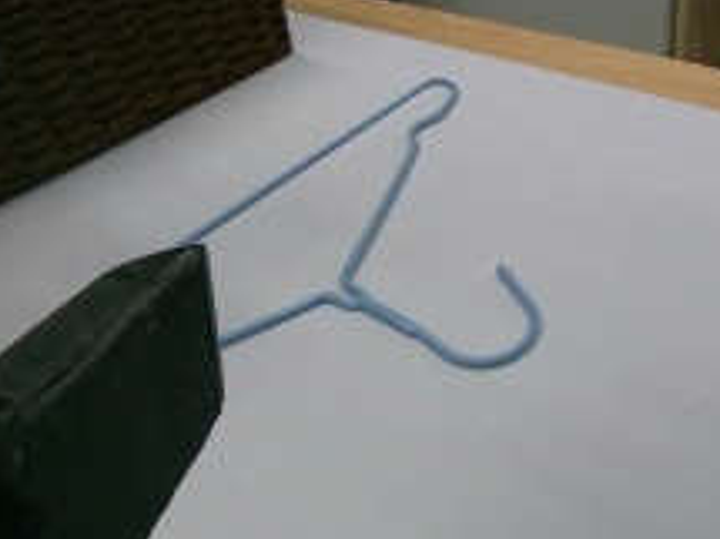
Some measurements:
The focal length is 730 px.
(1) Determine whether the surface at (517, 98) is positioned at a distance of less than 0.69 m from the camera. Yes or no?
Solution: yes
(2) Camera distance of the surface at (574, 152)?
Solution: 0.406 m
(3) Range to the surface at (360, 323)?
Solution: 0.334 m
